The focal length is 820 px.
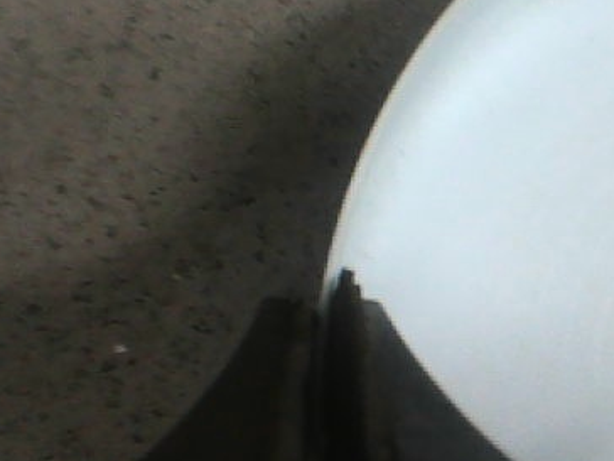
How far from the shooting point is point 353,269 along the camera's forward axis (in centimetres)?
14.6

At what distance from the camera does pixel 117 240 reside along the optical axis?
7.77 inches

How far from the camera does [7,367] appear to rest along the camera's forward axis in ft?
0.61

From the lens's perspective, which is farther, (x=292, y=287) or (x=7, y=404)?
(x=292, y=287)

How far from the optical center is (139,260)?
0.20 m

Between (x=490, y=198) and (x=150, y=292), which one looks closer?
(x=490, y=198)

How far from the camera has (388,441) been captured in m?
0.08

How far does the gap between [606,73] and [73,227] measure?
0.12 metres

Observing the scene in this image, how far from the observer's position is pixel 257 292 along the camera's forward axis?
203mm

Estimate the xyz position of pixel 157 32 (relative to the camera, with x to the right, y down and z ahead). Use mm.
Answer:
(-38, -51, 211)

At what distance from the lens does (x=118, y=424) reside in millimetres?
190

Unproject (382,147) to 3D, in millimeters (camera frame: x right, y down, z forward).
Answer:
(13, -15, 146)

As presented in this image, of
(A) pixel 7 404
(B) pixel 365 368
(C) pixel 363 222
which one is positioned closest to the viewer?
(B) pixel 365 368

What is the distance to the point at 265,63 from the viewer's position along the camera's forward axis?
216mm

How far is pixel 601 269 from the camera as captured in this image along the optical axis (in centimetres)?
16.5

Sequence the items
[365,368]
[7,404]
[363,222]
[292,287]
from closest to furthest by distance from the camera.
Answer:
1. [365,368]
2. [363,222]
3. [7,404]
4. [292,287]

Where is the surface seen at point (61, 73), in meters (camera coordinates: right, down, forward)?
(-0.060, -0.038, 0.202)

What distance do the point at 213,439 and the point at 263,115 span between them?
140 mm

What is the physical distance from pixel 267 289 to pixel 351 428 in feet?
0.37

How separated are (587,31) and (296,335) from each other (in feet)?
0.32

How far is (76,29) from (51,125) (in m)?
0.03

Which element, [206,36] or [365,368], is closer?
[365,368]
